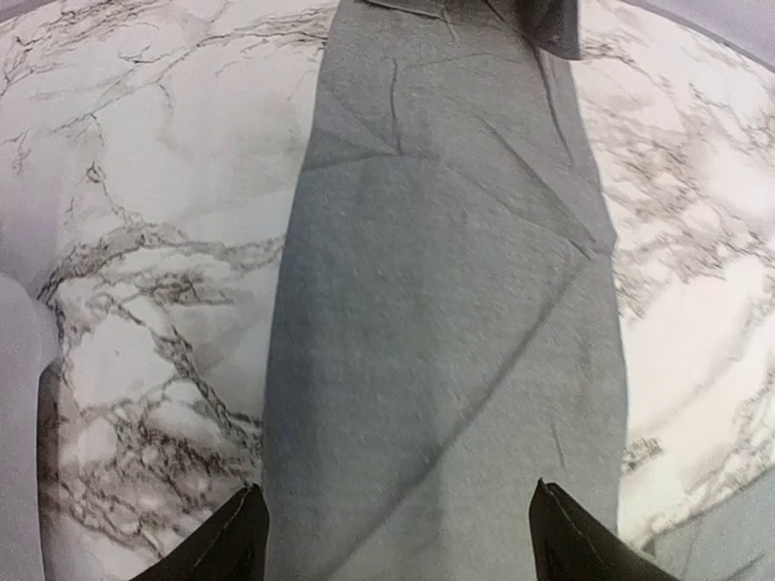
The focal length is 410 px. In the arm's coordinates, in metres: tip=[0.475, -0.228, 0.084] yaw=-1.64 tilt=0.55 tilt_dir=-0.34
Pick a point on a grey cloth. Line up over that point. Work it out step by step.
Grey cloth: pixel (448, 366)
Spot straight below the gripper: (370, 440)
Offset right in the image: about 0.036 m
Offset up in the image: about 0.032 m
Image right, in the arm's axes = (cos(yaw), sin(yaw)) = (cos(-1.64), sin(-1.64)) = (-0.069, -0.998)
Image up, in the arm's axes = (-sin(yaw), cos(yaw)) = (0.998, -0.069)
Move = offset right * image right + offset up * image up = 0.036 * (-0.069, -0.998) + 0.032 * (0.998, -0.069) = (0.029, -0.038) m
Goal = tip + move = (0.475, -0.228) + (0.029, -0.038) = (0.504, -0.266) m
Distance to move = sqrt(0.029^2 + (-0.038)^2) = 0.048 m
Lined up before moving (within 0.02 m)? 0.048 >= 0.02, so no
